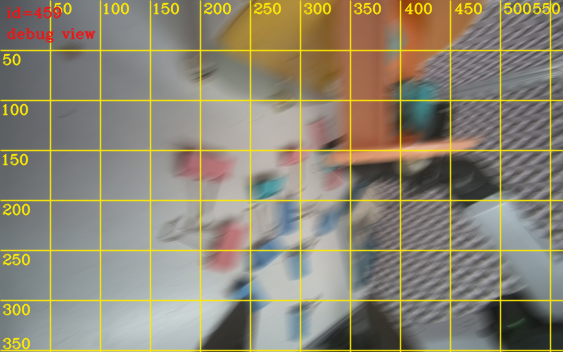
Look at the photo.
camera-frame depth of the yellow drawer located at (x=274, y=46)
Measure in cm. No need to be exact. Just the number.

15

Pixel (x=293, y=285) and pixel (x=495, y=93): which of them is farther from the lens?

pixel (x=495, y=93)

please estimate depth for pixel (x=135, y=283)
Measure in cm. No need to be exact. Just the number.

18

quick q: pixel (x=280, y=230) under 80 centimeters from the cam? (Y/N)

Y.

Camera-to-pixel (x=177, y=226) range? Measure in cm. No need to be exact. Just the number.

21

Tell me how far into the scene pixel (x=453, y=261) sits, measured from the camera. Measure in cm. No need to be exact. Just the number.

68

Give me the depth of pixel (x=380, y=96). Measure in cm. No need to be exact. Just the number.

11

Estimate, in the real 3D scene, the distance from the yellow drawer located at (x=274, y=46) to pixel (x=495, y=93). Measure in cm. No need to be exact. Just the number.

89

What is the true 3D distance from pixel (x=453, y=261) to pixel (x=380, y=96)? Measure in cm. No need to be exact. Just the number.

80

